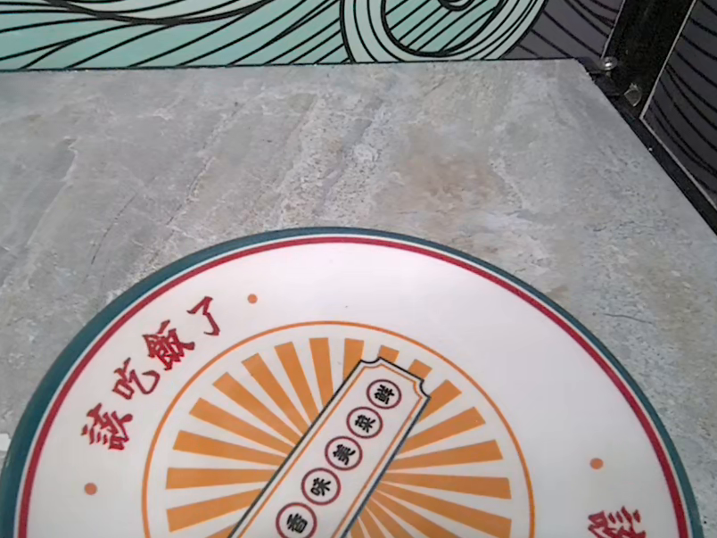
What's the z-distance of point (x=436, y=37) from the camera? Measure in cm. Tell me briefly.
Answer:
Depth: 45.6 centimeters.
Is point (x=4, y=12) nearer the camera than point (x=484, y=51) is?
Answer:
Yes.
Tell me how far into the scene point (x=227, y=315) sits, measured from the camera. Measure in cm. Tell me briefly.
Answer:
It's roughly 22.8 centimeters from the lens.
